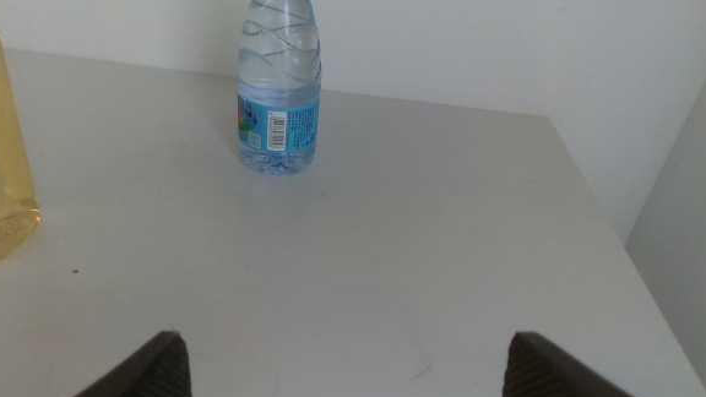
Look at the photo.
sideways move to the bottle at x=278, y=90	left by 4 centimeters
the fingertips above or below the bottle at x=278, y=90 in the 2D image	below
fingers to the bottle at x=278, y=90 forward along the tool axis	31 centimeters
